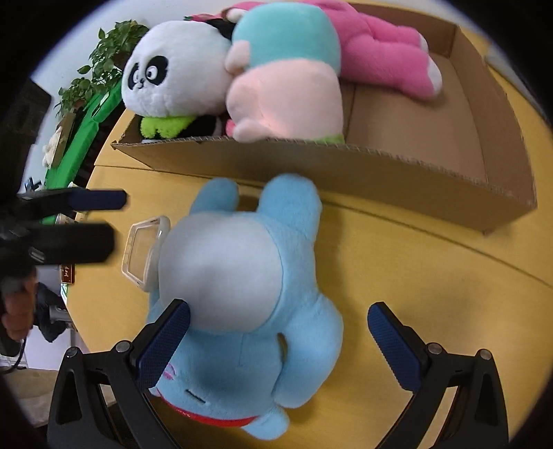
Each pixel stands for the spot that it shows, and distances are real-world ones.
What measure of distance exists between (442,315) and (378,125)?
202 mm

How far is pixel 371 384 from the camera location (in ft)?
0.464

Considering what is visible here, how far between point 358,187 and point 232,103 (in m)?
0.126

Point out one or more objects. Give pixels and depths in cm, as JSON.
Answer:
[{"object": "cardboard box", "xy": [380, 180], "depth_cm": 13.9}, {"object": "tabletop", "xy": [431, 276], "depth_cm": 15.0}]

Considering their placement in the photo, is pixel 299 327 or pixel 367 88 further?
pixel 367 88

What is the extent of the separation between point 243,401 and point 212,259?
0.091m

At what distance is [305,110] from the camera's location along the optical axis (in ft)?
0.434

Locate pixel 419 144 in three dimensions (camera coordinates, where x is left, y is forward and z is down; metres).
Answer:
(-0.150, 0.172, -0.100)

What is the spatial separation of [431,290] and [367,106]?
21.0 centimetres

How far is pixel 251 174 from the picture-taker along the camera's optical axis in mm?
205

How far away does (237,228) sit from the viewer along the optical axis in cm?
12.2

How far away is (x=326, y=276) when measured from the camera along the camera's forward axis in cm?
17.8

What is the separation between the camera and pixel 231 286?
10.8 cm

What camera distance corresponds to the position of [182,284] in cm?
11.3

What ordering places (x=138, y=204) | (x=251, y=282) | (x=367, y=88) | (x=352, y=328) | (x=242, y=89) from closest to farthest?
1. (x=251, y=282)
2. (x=242, y=89)
3. (x=352, y=328)
4. (x=367, y=88)
5. (x=138, y=204)

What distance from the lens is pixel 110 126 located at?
730 millimetres

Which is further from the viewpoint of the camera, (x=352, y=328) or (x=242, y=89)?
(x=352, y=328)

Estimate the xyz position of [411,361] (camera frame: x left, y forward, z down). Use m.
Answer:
(-0.051, 0.060, 0.047)
